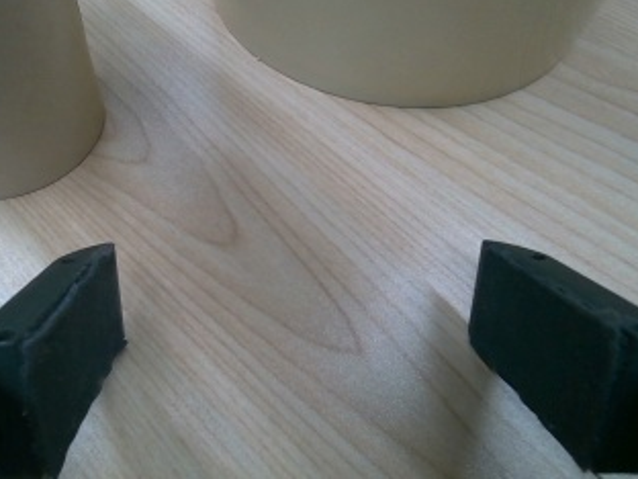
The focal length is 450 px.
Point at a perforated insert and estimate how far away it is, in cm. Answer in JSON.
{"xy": [409, 39], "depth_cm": 11.8}
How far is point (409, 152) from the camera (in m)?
0.127
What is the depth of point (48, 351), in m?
0.061
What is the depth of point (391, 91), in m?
0.133
